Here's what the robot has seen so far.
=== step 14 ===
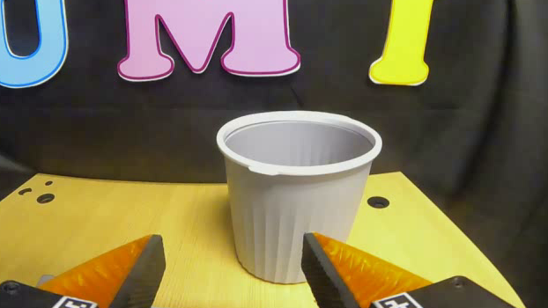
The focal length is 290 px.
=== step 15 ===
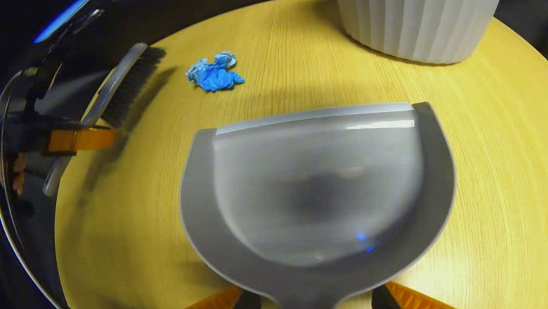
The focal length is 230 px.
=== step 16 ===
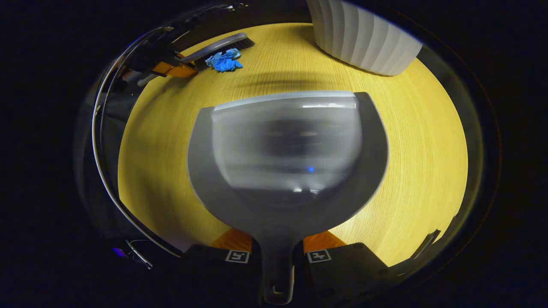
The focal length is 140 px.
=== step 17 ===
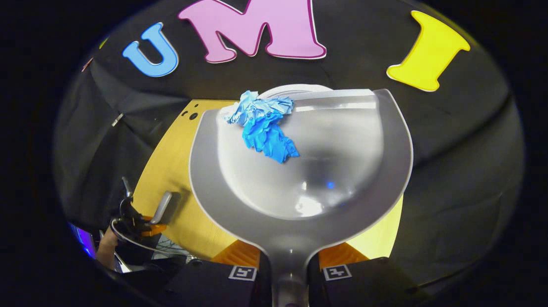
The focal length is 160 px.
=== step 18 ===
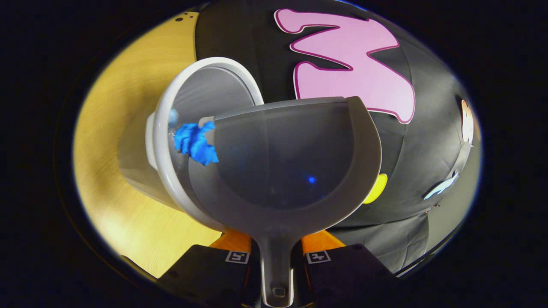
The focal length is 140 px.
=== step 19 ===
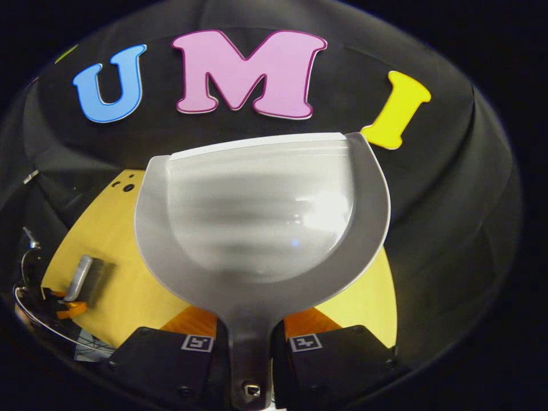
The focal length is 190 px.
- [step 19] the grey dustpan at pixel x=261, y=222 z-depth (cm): 15.0
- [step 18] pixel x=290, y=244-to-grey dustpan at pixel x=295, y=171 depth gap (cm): 5.8
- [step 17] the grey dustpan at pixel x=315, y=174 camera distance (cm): 14.2
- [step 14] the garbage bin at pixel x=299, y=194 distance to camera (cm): 28.2
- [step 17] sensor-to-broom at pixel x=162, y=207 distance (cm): 24.8
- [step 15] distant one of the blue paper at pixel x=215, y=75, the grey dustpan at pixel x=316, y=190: blue paper
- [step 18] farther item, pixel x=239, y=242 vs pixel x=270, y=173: pixel x=270, y=173
